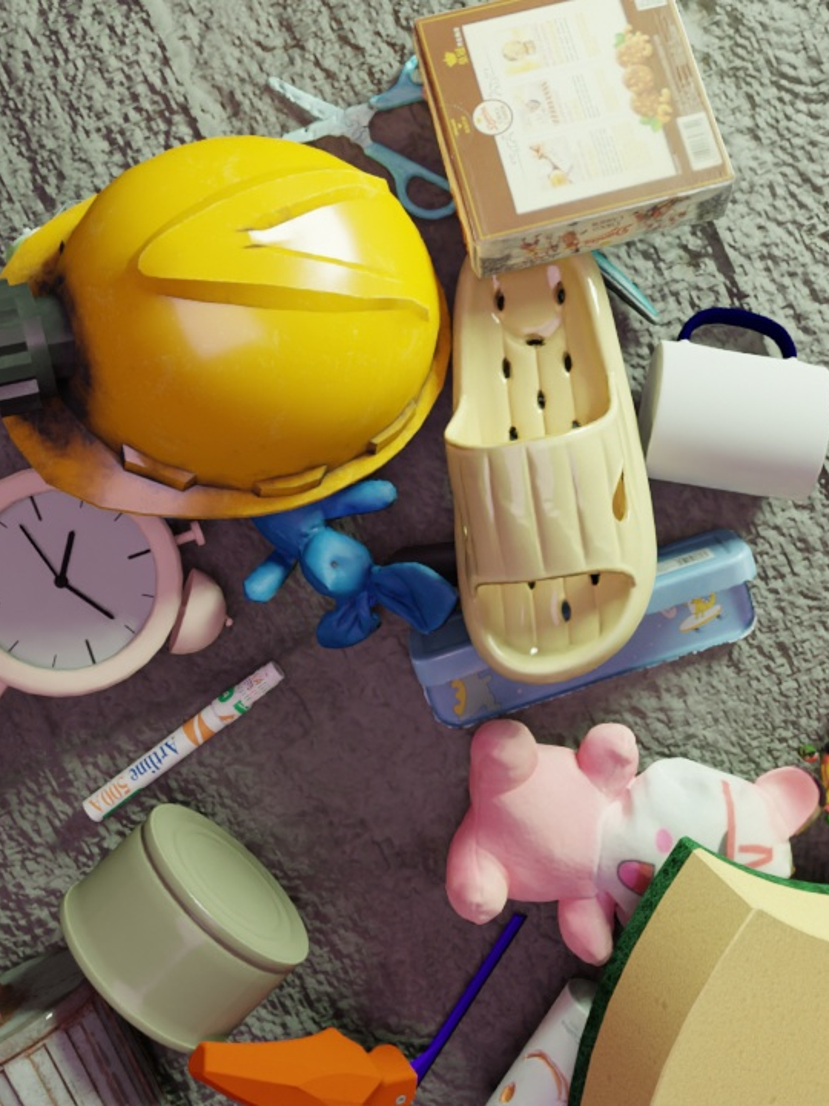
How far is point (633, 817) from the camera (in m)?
0.800
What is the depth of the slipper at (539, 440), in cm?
76.5
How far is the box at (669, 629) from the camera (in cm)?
83.8
